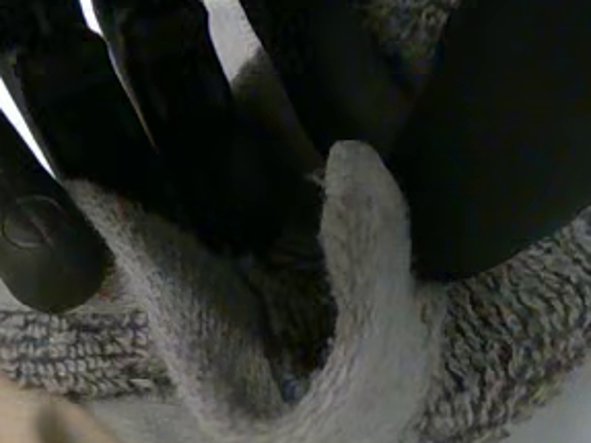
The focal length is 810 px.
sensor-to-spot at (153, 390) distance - 12 cm
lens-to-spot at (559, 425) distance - 13 cm
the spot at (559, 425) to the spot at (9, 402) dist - 9 cm
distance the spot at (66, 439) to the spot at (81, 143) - 5 cm
